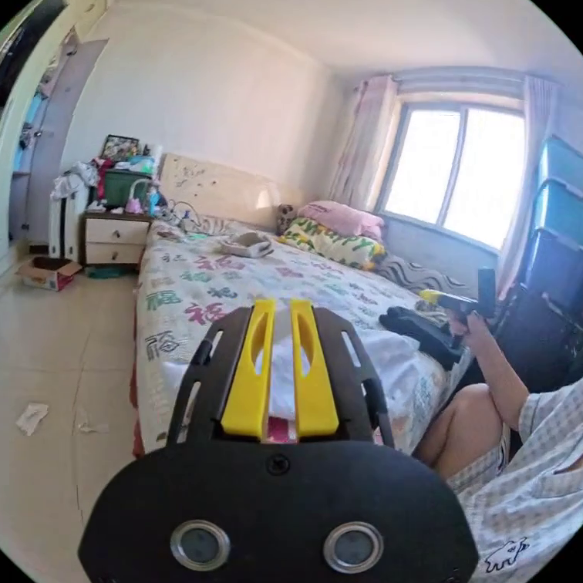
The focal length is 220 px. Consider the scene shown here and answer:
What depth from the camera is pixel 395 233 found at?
87.62 inches

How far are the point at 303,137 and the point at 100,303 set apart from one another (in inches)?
121.09

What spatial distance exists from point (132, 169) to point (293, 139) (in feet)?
6.800

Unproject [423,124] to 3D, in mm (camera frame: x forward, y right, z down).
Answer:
(1982, 1718, -2145)

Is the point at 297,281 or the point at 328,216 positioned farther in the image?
the point at 328,216

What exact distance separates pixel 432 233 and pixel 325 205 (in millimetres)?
1210

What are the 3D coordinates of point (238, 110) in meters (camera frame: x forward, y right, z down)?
(2.026, -0.617, -2.185)

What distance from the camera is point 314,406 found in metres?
0.066

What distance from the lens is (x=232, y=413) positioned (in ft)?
0.205

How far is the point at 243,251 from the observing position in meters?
1.168

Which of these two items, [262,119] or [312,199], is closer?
[262,119]

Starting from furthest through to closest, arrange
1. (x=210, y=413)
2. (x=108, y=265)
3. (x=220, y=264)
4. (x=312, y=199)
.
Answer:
(x=312, y=199) > (x=108, y=265) > (x=220, y=264) > (x=210, y=413)

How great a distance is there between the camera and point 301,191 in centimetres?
296.1

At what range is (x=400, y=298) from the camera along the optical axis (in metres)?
1.291

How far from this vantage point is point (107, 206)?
1.457 metres

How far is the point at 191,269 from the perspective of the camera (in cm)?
84.5

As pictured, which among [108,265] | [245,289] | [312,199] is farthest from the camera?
[312,199]

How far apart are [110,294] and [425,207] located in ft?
10.567

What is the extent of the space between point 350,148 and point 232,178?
160.6 cm

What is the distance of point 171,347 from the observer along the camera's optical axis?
390 mm

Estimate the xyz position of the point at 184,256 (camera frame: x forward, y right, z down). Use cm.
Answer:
(99.3, -53.2, -17.7)

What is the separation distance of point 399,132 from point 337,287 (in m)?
2.678

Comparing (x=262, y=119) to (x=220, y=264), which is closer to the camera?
(x=220, y=264)
